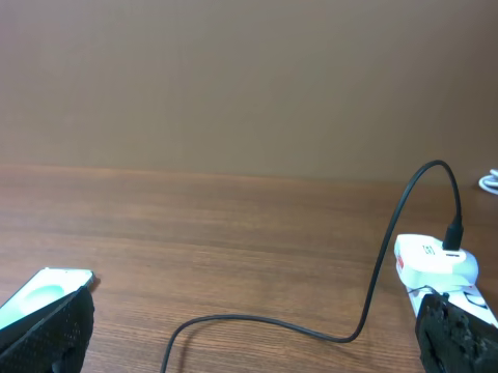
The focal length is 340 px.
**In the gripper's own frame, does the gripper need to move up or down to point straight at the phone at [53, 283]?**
down

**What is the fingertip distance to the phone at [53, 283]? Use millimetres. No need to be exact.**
357

